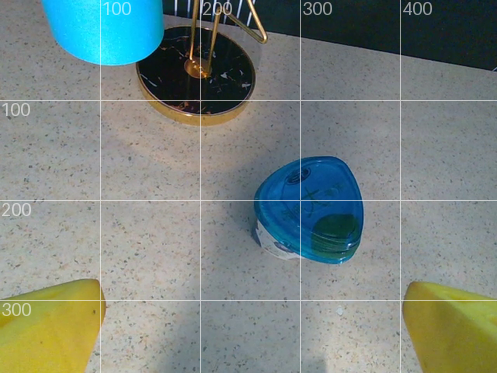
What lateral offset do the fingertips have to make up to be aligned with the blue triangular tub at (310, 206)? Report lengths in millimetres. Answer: 49 right
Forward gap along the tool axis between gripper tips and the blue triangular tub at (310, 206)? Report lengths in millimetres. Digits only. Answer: 158
